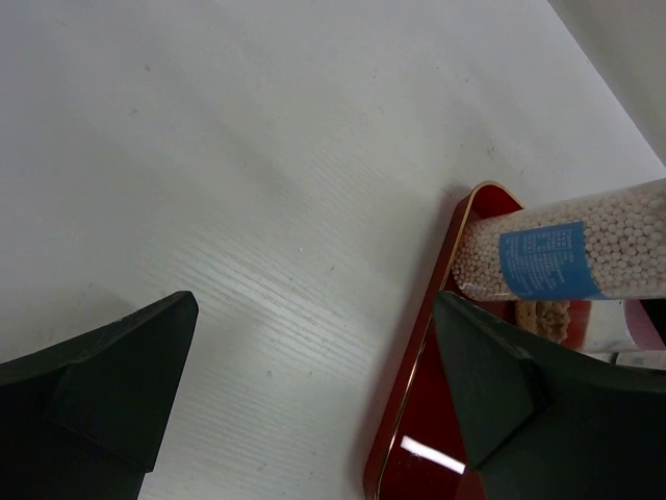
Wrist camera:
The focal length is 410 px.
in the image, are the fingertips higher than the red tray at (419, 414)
yes
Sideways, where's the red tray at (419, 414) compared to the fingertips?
65 mm to the right
